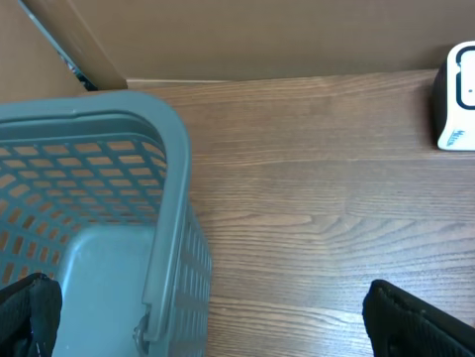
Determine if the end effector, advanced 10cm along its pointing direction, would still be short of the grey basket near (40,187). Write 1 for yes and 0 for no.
1
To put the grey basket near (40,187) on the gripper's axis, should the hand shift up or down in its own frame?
down
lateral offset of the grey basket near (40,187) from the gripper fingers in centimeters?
left 20.4cm
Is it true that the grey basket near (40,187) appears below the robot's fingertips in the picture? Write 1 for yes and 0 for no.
0
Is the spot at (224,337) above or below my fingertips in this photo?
below
